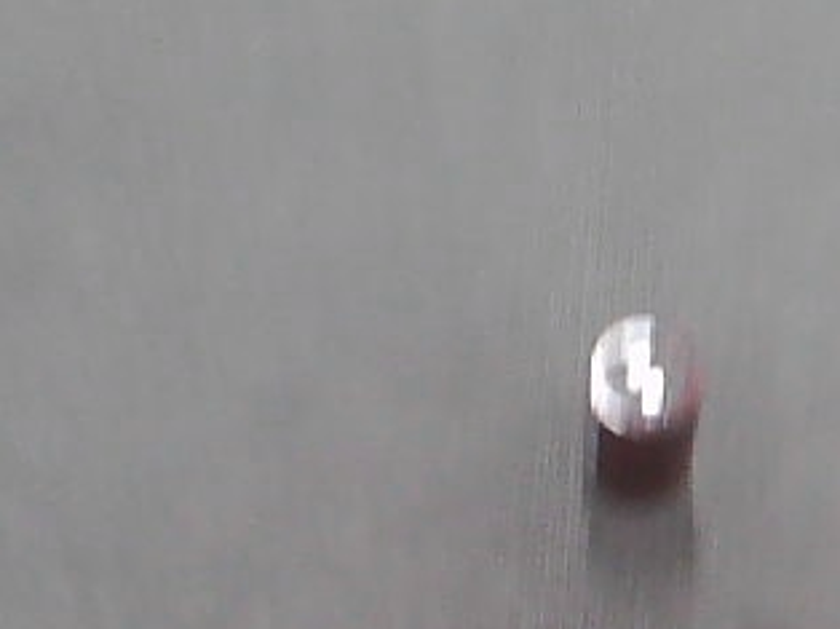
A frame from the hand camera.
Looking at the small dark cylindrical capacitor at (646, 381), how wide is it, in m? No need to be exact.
0.03 m.
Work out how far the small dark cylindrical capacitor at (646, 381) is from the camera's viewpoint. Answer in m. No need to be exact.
0.36 m.
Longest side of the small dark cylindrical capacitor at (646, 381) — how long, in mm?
50 mm.
